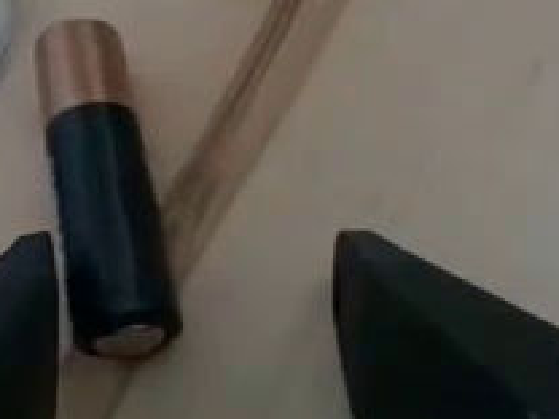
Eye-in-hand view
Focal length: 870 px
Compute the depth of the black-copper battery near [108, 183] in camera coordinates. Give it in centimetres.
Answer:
About 11.5 centimetres.
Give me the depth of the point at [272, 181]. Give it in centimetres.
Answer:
About 12.3 centimetres.
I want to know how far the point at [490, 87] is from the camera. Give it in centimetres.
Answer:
About 12.7 centimetres.
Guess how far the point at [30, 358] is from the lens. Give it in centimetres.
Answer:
About 8.4 centimetres.
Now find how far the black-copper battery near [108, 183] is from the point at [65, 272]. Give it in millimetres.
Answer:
About 13 millimetres.
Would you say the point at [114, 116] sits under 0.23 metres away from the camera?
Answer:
Yes.
